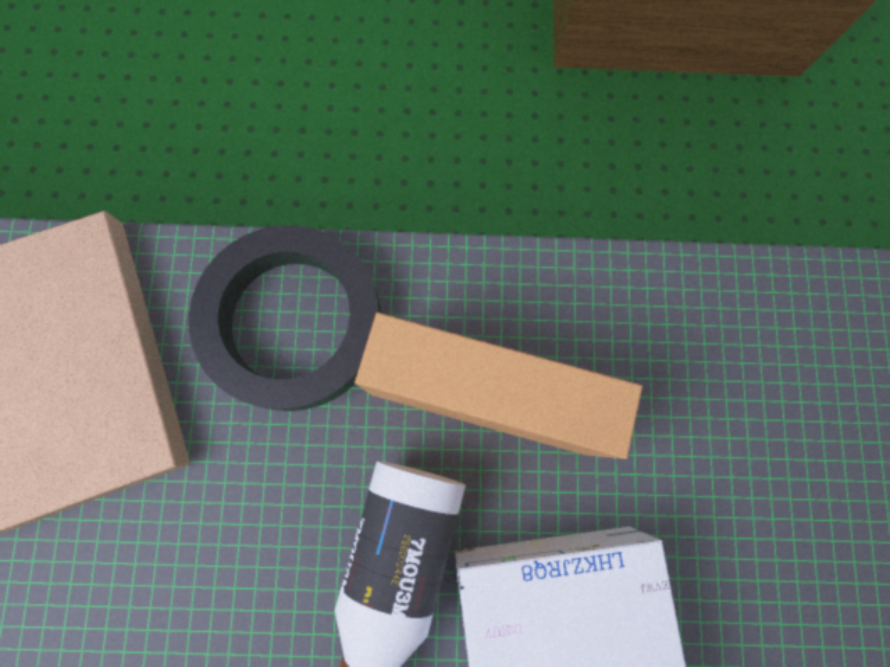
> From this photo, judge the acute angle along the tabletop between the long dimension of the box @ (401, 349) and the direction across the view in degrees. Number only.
15
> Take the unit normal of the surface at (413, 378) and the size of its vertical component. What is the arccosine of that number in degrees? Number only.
0
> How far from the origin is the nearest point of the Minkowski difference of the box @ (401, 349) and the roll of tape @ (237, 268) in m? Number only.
0.005
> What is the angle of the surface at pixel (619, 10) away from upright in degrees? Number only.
0
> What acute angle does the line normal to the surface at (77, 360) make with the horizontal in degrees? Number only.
90
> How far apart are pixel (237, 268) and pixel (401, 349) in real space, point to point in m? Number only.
0.125
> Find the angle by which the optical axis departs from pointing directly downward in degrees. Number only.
11
